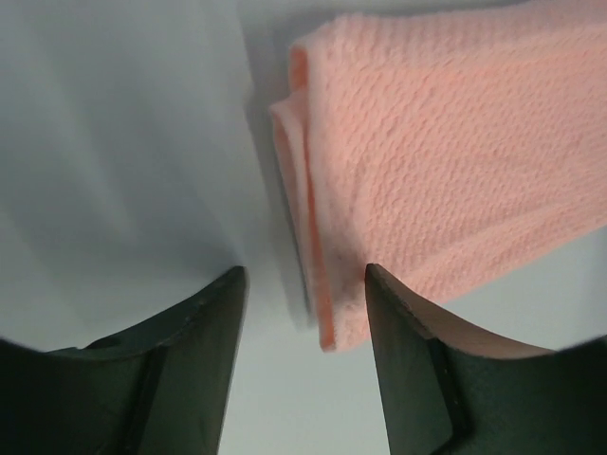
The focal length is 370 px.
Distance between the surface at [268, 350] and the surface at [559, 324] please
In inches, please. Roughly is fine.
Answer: Looks like 11 in.
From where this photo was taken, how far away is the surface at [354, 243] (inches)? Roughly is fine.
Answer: The camera is 6 in from the surface at [354, 243].
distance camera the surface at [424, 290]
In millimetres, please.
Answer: Looks like 183 mm.
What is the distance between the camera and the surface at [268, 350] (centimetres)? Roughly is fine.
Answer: Roughly 17 cm.
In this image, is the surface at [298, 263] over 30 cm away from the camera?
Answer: no
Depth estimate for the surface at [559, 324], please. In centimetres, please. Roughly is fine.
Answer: The depth is 31 cm.
